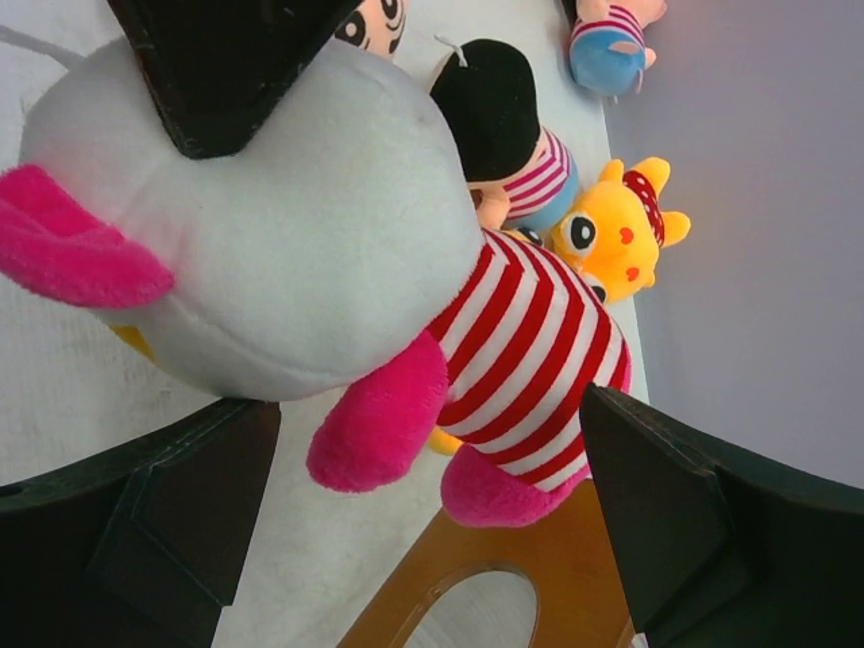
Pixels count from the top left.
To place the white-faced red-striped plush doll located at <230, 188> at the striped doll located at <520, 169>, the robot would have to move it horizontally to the right in the image.
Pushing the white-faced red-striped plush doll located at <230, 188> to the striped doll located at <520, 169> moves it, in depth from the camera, farther
